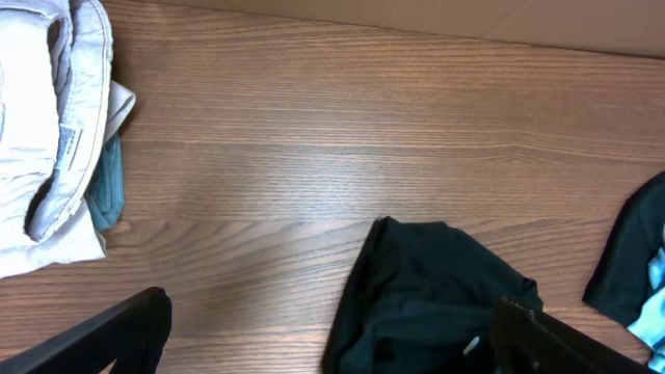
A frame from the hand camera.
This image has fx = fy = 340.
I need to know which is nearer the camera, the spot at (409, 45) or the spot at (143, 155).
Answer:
the spot at (143, 155)
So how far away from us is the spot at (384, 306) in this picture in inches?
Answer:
14.8 inches
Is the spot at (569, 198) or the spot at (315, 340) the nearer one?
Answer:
the spot at (315, 340)
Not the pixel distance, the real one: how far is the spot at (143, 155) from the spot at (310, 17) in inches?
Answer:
10.2 inches
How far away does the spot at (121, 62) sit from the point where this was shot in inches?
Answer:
14.9 inches
